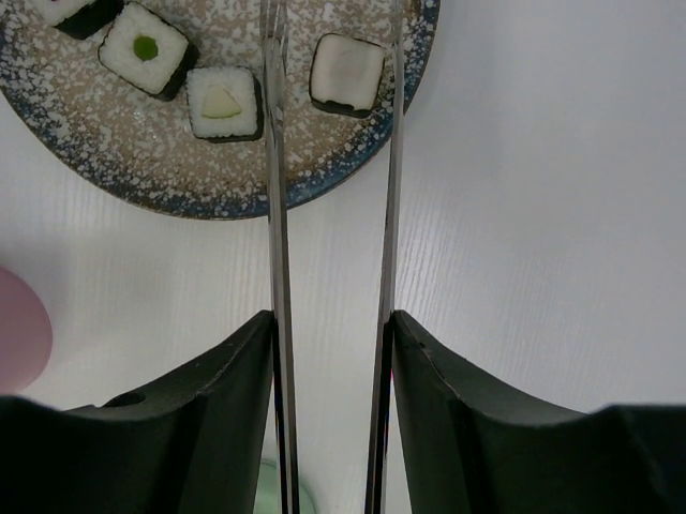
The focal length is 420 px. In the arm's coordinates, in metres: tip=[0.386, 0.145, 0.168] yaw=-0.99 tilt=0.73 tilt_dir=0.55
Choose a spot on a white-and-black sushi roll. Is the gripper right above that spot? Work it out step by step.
White-and-black sushi roll: pixel (148, 53)
Spot straight below the gripper: (329, 258)
Error right in the image ≈ -0.106 m
Error up in the image ≈ 0.125 m
Image right, in the arm's axes = (cos(yaw), sin(yaw)) = (cos(-0.99), sin(-0.99)) = (0.549, -0.836)
Image up, in the arm's axes = (-sin(yaw), cos(yaw)) = (0.836, 0.549)
Move = error right × image right + error up × image up = -0.106 × (0.549, -0.836) + 0.125 × (0.836, 0.549) = (0.046, 0.157) m
New position = tip + move = (0.386, 0.145) + (0.046, 0.157) = (0.432, 0.302) m
Length of the move = √(0.046² + 0.157²) = 0.164 m
Lined up (within 0.02 m)? 0.164 ≥ 0.02, so no
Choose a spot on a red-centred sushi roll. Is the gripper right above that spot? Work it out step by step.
Red-centred sushi roll: pixel (79, 18)
Spot straight below the gripper: (329, 258)
Error right in the image ≈ -0.145 m
Error up in the image ≈ 0.143 m
Image right, in the arm's axes = (cos(yaw), sin(yaw)) = (cos(-0.99), sin(-0.99)) = (0.549, -0.836)
Image up, in the arm's axes = (-sin(yaw), cos(yaw)) = (0.836, 0.549)
Move = error right × image right + error up × image up = -0.145 × (0.549, -0.836) + 0.143 × (0.836, 0.549) = (0.040, 0.200) m
New position = tip + move = (0.386, 0.145) + (0.040, 0.200) = (0.426, 0.345) m
Length of the move = √(0.040² + 0.200²) = 0.204 m
Lined up (within 0.02 m)? 0.204 ≥ 0.02, so no
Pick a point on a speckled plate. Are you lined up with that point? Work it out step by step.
Speckled plate: pixel (127, 141)
Spot straight below the gripper: (329, 258)
Error right in the image ≈ -0.131 m
Error up in the image ≈ 0.077 m
Image right, in the arm's axes = (cos(yaw), sin(yaw)) = (cos(-0.99), sin(-0.99)) = (0.549, -0.836)
Image up, in the arm's axes = (-sin(yaw), cos(yaw)) = (0.836, 0.549)
Move = error right × image right + error up × image up = -0.131 × (0.549, -0.836) + 0.077 × (0.836, 0.549) = (-0.008, 0.152) m
New position = tip + move = (0.386, 0.145) + (-0.008, 0.152) = (0.378, 0.297) m
Length of the move = √((-0.008)² + 0.152²) = 0.152 m
Lined up (within 0.02 m)? 0.152 ≥ 0.02, so no
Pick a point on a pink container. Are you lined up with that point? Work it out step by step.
Pink container: pixel (25, 321)
Spot straight below the gripper: (329, 258)
Error right in the image ≈ -0.204 m
Error up in the image ≈ -0.042 m
Image right, in the arm's axes = (cos(yaw), sin(yaw)) = (cos(-0.99), sin(-0.99)) = (0.549, -0.836)
Image up, in the arm's axes = (-sin(yaw), cos(yaw)) = (0.836, 0.549)
Move = error right × image right + error up × image up = -0.204 × (0.549, -0.836) + (-0.042) × (0.836, 0.549) = (-0.147, 0.147) m
New position = tip + move = (0.386, 0.145) + (-0.147, 0.147) = (0.239, 0.292) m
Length of the move = √((-0.147)² + 0.147²) = 0.208 m
Lined up (within 0.02 m)? 0.208 ≥ 0.02, so no
